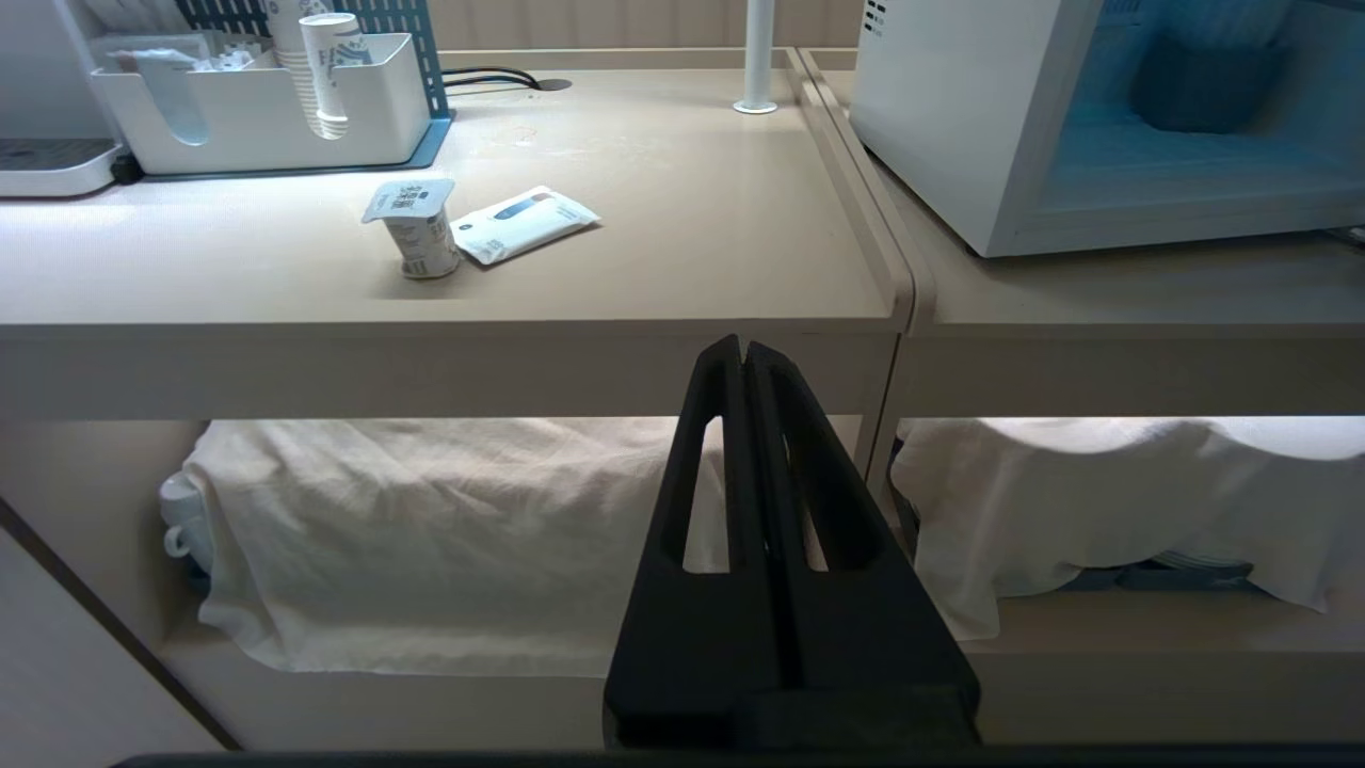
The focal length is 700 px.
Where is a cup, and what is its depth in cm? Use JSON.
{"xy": [413, 226], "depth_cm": 52.6}
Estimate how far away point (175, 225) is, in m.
0.646
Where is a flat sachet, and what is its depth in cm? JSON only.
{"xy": [523, 223], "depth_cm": 62.2}
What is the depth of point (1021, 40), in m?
0.476
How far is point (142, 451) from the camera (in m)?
0.817
